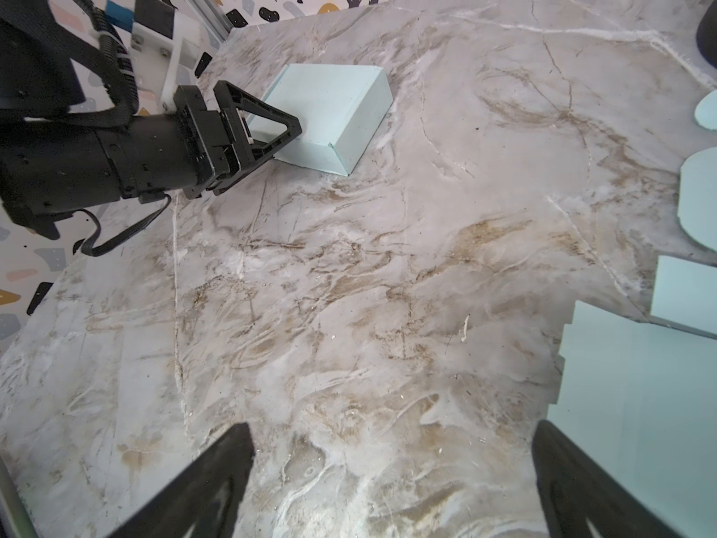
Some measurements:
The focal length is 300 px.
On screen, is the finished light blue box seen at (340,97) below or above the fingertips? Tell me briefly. In the image, the finished light blue box seen at (340,97) is above the fingertips.
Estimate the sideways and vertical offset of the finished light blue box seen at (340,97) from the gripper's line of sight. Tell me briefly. Move the gripper 2.0 inches left and 3.6 inches up.
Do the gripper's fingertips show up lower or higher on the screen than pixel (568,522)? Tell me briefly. The gripper's fingertips are higher in the image.
